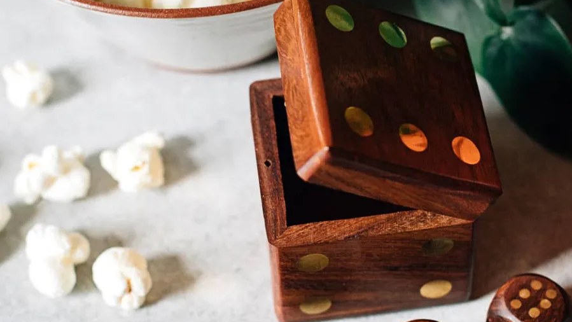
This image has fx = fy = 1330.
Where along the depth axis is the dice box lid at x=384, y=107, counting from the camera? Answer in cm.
32.1
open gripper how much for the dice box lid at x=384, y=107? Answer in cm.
5.0
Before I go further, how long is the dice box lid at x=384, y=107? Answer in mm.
70
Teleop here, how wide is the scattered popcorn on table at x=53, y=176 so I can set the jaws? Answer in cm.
2.3
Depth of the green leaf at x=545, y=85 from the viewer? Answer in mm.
391
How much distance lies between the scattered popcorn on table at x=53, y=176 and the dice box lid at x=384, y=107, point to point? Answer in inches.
4.6
